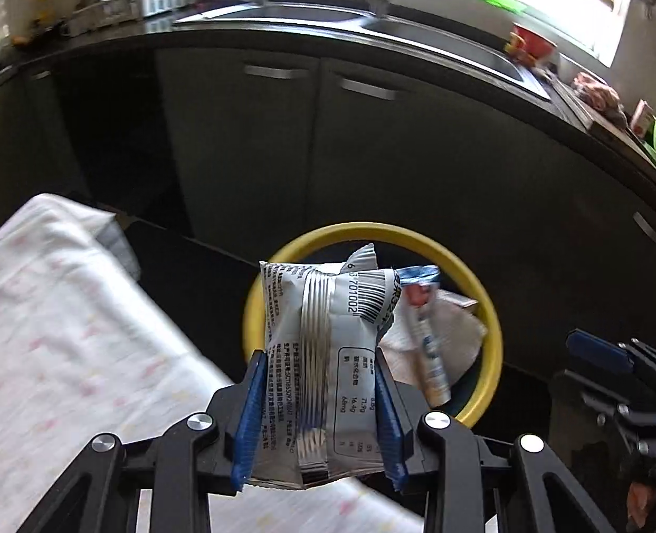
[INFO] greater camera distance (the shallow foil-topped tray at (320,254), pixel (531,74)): No shallow foil-topped tray in this image.
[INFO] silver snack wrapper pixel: (324,335)
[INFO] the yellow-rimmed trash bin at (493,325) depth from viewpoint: 28 centimetres.
